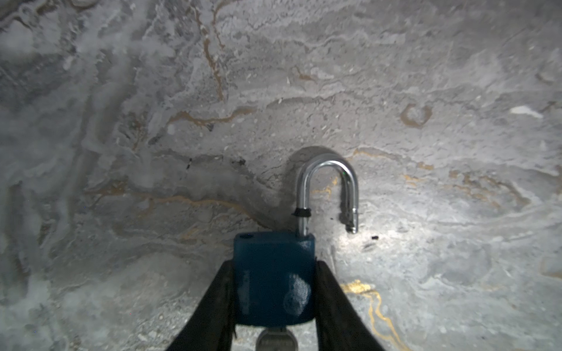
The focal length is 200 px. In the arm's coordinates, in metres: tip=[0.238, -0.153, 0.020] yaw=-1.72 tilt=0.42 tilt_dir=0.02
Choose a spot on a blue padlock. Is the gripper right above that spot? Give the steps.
Blue padlock: pixel (274, 282)
Where the gripper would land: (274, 277)
Error right in the picture ≈ 0.000 m
Error up in the picture ≈ 0.004 m
Picture right, in the arm's axes = (cos(yaw), sin(yaw)) = (cos(-1.72), sin(-1.72)) = (-0.149, -0.989)
Picture up, in the arm's axes = (-sin(yaw), cos(yaw)) = (0.989, -0.149)
Move = error right * picture right + error up * picture up = 0.000 * (-0.149, -0.989) + 0.004 * (0.989, -0.149) = (0.004, -0.001) m
Goal = tip + move = (0.238, -0.153) + (0.004, -0.001) = (0.242, -0.154) m
Distance to move = sqrt(0.004^2 + (-0.001)^2) = 0.004 m
Lined up (within 0.02 m)? 0.004 < 0.02, so yes
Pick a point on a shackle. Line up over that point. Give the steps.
Shackle: pixel (326, 182)
Where the gripper would land: (274, 277)
Error right in the picture ≈ 0.026 m
Error up in the picture ≈ 0.041 m
Picture right, in the arm's axes = (cos(yaw), sin(yaw)) = (cos(-1.72), sin(-1.72)) = (-0.149, -0.989)
Picture up, in the arm's axes = (-sin(yaw), cos(yaw)) = (0.989, -0.149)
Move = error right * picture right + error up * picture up = 0.026 * (-0.149, -0.989) + 0.041 * (0.989, -0.149) = (0.037, -0.032) m
Goal = tip + move = (0.238, -0.153) + (0.037, -0.032) = (0.275, -0.185) m
Distance to move = sqrt(0.037^2 + (-0.032)^2) = 0.049 m
Lined up already (within 0.02 m)? 0.049 >= 0.02, so no
